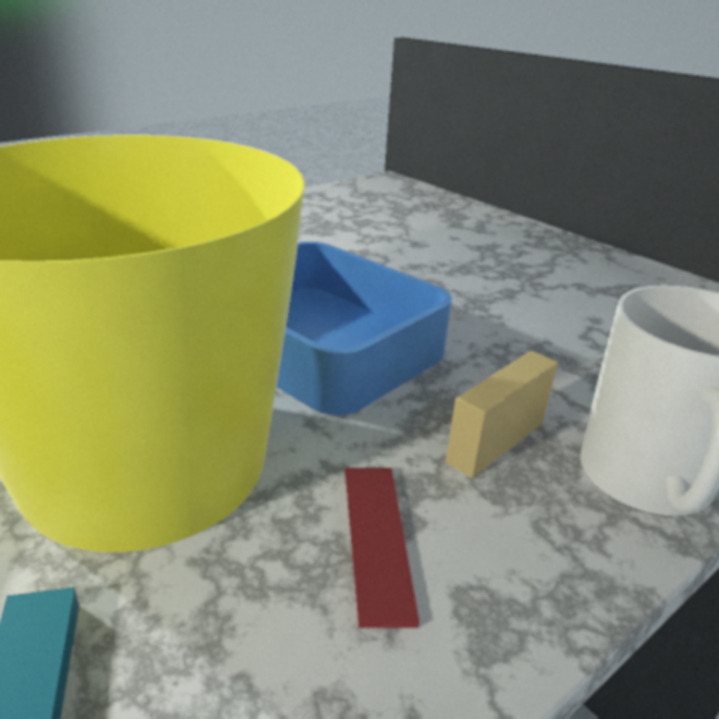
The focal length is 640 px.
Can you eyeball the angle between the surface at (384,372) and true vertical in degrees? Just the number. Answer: 0
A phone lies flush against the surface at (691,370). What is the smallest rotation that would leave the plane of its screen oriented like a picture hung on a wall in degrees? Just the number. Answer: 1
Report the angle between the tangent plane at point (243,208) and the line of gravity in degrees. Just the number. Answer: 7
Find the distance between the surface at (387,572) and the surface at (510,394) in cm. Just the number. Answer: 14.5
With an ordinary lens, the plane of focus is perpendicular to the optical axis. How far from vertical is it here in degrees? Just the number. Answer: 31
